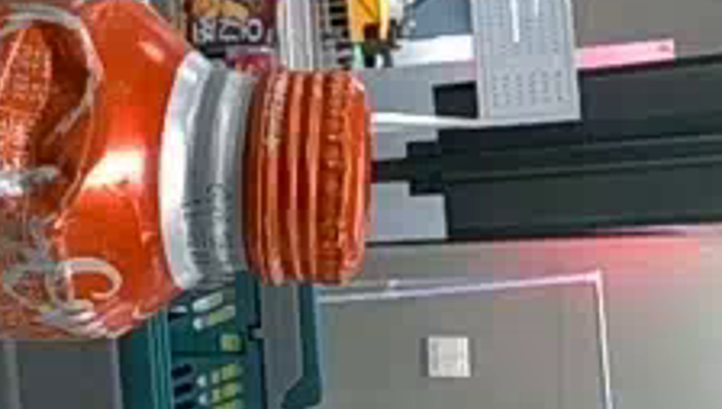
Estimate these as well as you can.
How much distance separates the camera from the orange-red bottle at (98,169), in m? 0.11 m
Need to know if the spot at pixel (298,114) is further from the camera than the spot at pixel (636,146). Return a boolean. False
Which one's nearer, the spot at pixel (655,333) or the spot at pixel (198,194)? The spot at pixel (198,194)
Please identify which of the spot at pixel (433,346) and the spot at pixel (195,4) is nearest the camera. The spot at pixel (195,4)
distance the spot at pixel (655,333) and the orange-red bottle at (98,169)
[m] 2.32 m
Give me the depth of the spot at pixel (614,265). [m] 2.22 m
